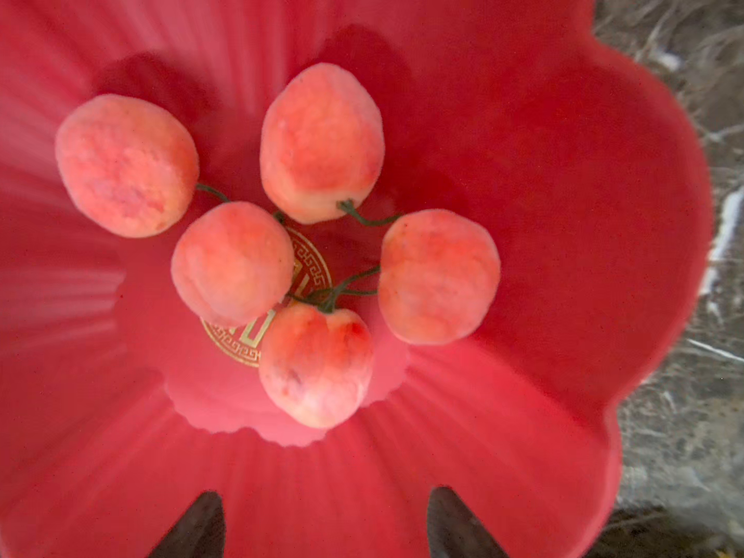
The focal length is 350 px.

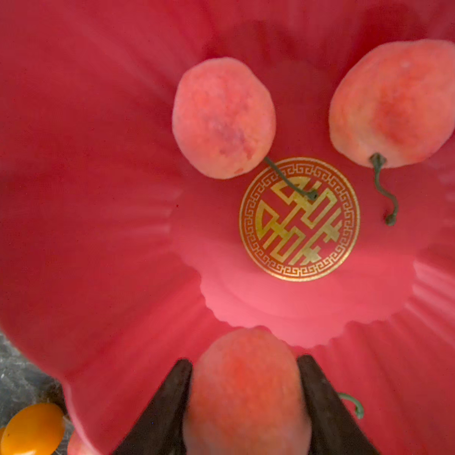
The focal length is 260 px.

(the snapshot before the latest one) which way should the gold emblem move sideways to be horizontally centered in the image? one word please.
right

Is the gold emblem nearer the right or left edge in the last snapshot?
right

